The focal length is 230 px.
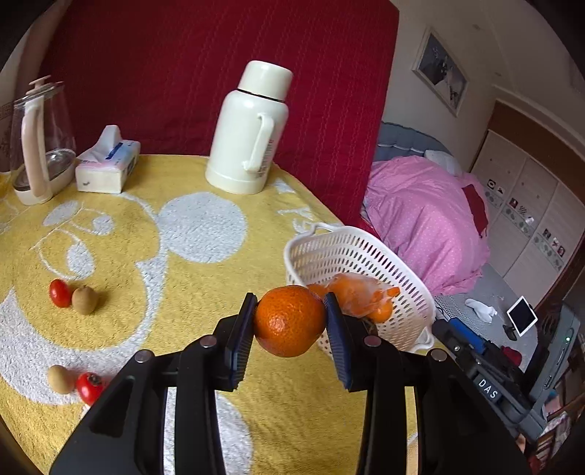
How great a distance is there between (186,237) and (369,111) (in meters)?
1.17

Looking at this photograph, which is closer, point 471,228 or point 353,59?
point 353,59

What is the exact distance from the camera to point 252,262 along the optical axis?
28.3cm

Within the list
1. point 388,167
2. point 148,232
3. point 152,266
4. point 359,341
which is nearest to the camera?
point 359,341

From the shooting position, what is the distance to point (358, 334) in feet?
0.27

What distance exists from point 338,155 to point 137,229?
1.01 m

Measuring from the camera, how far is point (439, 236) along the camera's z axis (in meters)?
0.93

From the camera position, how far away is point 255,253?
11.70 inches

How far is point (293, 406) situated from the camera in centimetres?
15.9

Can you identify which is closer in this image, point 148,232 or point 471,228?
point 148,232

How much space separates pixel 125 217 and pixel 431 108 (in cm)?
242.9

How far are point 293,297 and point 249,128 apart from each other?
0.31 metres

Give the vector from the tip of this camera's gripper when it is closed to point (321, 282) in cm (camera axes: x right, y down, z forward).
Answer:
(4.2, 2.1, 16.4)

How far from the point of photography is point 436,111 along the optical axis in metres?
1.63

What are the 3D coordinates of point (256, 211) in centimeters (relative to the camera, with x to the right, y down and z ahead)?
(-5.5, -4.8, 36.4)

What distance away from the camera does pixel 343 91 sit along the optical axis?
2.982 ft

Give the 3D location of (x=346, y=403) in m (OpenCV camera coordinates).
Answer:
(0.054, 0.158, 0.172)

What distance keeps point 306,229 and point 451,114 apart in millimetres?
2704

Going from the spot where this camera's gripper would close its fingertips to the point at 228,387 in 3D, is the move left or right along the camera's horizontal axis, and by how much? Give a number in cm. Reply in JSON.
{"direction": "left", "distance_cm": 2.1}

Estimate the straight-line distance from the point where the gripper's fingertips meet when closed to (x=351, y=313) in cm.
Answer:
10.2

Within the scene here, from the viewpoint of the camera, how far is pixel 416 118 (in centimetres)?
154.0

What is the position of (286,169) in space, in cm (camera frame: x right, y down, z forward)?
(-1.7, -32.0, 96.9)

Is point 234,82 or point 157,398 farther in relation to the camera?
point 234,82

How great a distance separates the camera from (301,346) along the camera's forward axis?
0.10 m

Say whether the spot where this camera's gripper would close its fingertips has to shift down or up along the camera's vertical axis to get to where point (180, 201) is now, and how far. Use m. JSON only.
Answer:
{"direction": "up", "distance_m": 0.097}

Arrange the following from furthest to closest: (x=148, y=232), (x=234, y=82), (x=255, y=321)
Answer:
(x=234, y=82) > (x=148, y=232) > (x=255, y=321)

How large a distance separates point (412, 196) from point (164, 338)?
1.27 meters
